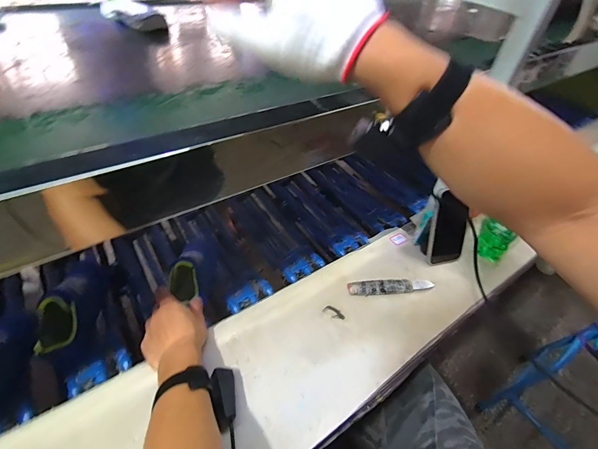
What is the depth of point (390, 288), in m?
0.60
